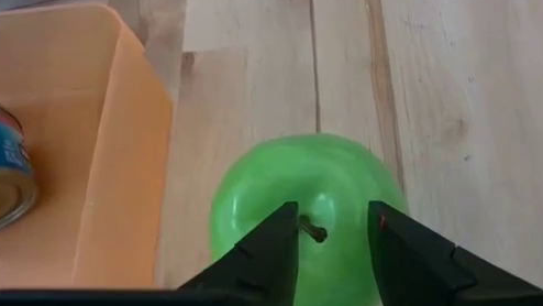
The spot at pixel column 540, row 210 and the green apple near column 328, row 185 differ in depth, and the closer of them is the green apple near column 328, row 185.
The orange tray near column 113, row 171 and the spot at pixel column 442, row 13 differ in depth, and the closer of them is the orange tray near column 113, row 171.
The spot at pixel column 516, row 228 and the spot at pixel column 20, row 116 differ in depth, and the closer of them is the spot at pixel column 516, row 228.
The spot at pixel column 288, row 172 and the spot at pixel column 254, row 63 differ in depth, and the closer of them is the spot at pixel column 288, row 172.
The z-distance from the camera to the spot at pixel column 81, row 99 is 0.236 meters.
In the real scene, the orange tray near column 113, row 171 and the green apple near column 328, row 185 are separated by 0.093 meters, point to point.
